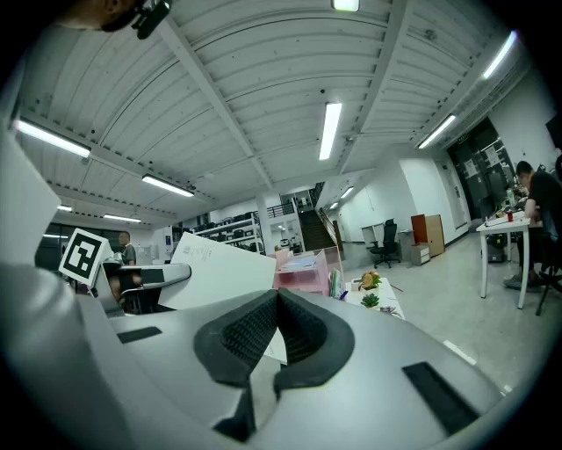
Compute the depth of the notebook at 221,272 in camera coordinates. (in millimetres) 208 millimetres
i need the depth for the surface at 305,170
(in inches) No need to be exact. 135 inches
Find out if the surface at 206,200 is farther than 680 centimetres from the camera No
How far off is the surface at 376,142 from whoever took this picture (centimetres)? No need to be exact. 240 centimetres
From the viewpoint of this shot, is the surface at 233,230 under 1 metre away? No
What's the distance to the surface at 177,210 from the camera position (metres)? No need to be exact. 3.95 metres
